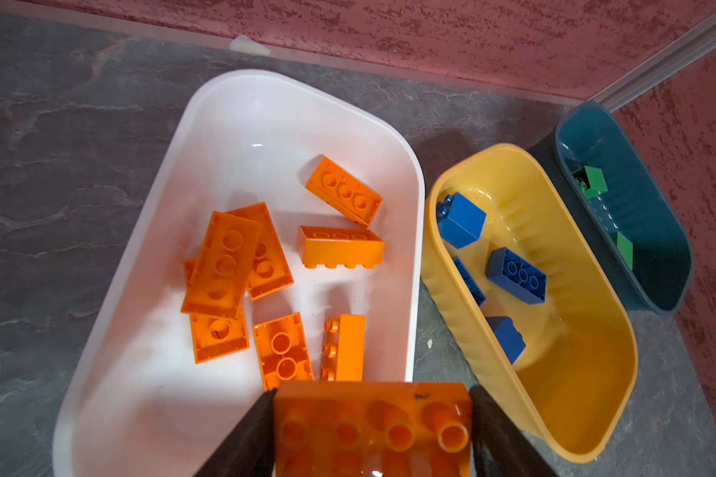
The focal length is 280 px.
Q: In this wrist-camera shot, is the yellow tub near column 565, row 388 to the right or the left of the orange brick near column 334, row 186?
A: right
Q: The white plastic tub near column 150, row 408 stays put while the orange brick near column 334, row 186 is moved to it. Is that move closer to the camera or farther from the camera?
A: closer
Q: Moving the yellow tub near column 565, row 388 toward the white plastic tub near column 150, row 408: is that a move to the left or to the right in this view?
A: left
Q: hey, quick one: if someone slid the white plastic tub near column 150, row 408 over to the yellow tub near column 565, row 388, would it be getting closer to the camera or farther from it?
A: farther
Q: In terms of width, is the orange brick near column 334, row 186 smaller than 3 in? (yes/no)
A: yes
